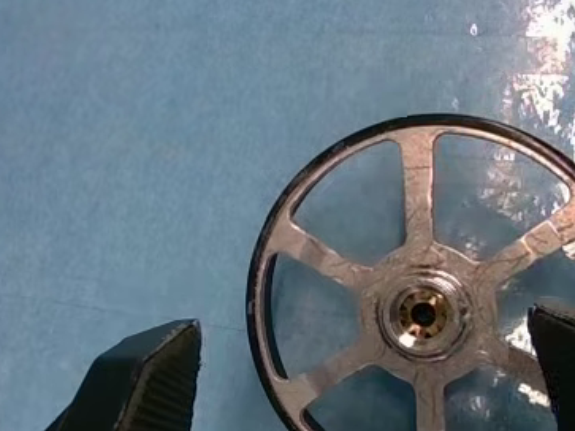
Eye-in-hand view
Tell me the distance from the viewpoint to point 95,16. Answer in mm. 220
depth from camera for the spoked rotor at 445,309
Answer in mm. 118
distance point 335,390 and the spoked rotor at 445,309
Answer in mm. 46
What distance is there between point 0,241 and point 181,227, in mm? 63
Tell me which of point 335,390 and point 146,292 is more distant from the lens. point 146,292
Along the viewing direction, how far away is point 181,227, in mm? 182
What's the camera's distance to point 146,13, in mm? 213
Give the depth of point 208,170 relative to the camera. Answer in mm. 186
